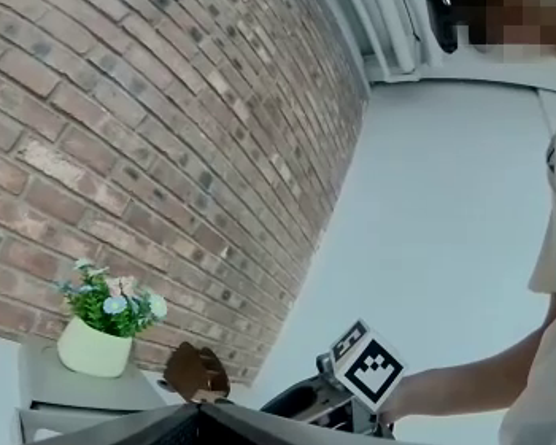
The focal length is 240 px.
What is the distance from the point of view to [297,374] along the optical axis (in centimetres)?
89.3

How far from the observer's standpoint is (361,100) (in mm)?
1507

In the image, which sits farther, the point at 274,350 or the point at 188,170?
the point at 274,350

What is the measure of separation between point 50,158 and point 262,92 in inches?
24.99

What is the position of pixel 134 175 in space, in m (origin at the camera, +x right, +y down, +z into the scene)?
(-0.287, -0.113, 0.450)

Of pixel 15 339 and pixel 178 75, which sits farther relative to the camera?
pixel 178 75

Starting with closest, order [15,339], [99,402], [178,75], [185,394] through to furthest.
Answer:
[99,402] < [15,339] < [185,394] < [178,75]

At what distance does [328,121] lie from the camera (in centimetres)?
114.3

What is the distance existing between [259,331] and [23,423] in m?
0.85

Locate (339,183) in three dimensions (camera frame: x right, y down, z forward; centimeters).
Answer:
(30.8, -19.8, 129.5)

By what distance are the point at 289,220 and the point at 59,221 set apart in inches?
29.88

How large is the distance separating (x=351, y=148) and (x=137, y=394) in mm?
1457

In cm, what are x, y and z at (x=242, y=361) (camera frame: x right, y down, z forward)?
(-11.4, 53.3, 82.6)

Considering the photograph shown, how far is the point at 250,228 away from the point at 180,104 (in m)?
0.40

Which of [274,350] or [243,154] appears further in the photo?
[274,350]

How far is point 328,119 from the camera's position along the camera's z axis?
3.744 feet

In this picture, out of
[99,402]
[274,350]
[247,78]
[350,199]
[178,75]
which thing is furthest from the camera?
[350,199]

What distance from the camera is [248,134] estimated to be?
0.73 meters

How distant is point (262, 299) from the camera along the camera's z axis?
2.875 feet

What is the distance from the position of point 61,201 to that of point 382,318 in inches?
42.54

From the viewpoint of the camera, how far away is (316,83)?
3.443 ft

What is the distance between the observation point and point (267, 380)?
909 mm

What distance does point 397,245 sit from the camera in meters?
1.06
